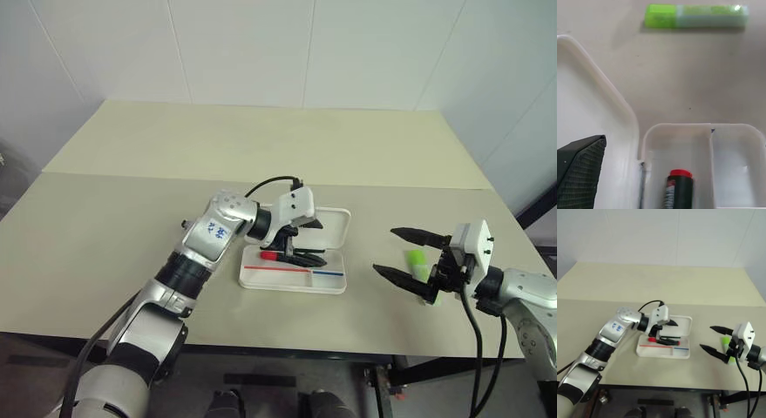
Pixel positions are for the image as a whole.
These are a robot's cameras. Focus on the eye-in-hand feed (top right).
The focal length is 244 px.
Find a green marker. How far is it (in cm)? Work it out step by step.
Location: (695, 16)
Endpoints: (644, 16), (747, 17)
Size in the image = √((747 − 644)² + (17 − 16)²) = 103 px
True size ≈ 11.6 cm
Distance from the camera = focal length × true size / size in the image = 244 × 11.6 / 103 = 27.5 cm
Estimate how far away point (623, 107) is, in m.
0.201
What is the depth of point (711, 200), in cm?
16.6
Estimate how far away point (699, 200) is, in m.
0.167
